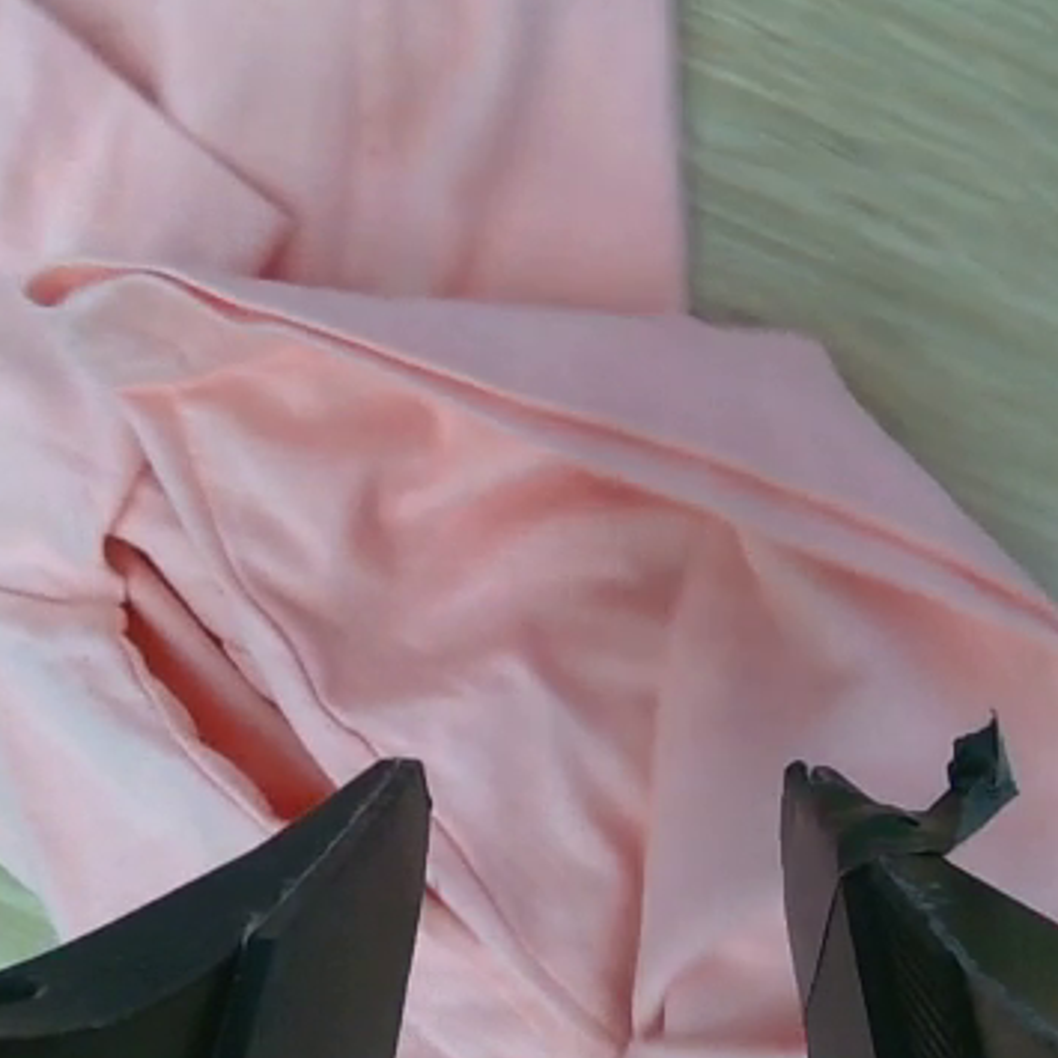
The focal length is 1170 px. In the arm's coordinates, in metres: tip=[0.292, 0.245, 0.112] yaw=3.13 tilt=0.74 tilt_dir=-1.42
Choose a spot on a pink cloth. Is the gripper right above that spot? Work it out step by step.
Pink cloth: at (102, 439)
Spot straight below the gripper: (665, 688)
Error right in the picture ≈ -0.107 m
Error up in the picture ≈ 0.047 m
Picture right, in the arm's axes = (cos(yaw), sin(yaw)) = (cos(3.13), sin(3.13)) = (-1.000, 0.012)
Picture up, in the arm's axes = (-sin(yaw), cos(yaw)) = (-0.012, -1.000)
Move = error right * picture right + error up * picture up = -0.107 * (-1.000, 0.012) + 0.047 * (-0.012, -1.000) = (0.106, -0.048) m
New position = tip + move = (0.292, 0.245) + (0.106, -0.048) = (0.398, 0.197) m
Length of the move = sqrt(0.106^2 + (-0.048)^2) = 0.116 m
Lined up (within 0.02 m)? 0.116 >= 0.02, so no
